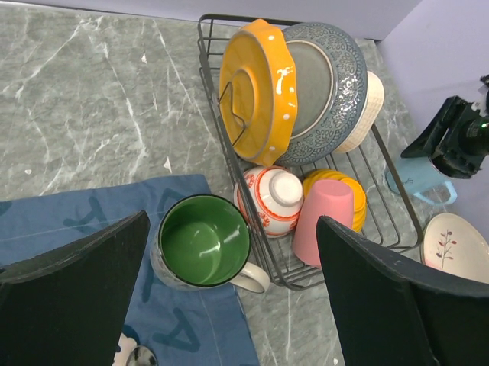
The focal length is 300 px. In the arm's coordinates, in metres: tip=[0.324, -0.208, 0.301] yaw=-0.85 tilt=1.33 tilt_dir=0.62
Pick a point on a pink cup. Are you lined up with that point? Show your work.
Pink cup: pixel (330, 197)
Where the gripper would land, going straight down: (169, 270)
Offset right in the picture ≈ 0.179 m
Offset up in the picture ≈ 0.097 m
Picture right, in the arm's axes = (cos(yaw), sin(yaw)) = (cos(-0.85), sin(-0.85)) = (0.660, -0.751)
Picture up, in the arm's axes = (-sin(yaw), cos(yaw)) = (0.751, 0.660)
Move = offset right * picture right + offset up * picture up = 0.179 * (0.660, -0.751) + 0.097 * (0.751, 0.660) = (0.191, -0.070) m
New position = tip + move = (0.324, -0.208) + (0.191, -0.070) = (0.515, -0.278) m
Length of the move = sqrt(0.191^2 + (-0.070)^2) = 0.203 m
Lined up (within 0.02 m)? 0.203 >= 0.02, so no
